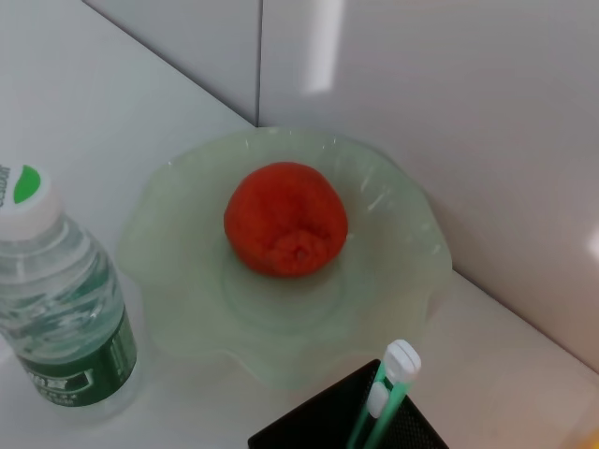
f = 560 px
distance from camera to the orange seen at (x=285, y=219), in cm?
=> 39.2
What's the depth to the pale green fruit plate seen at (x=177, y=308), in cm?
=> 39.8
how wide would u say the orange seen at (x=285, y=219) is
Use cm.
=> 8.2
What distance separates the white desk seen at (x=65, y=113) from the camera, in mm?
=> 522
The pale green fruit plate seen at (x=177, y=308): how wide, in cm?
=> 22.1
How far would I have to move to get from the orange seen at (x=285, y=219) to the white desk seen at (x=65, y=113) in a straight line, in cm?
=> 26.2
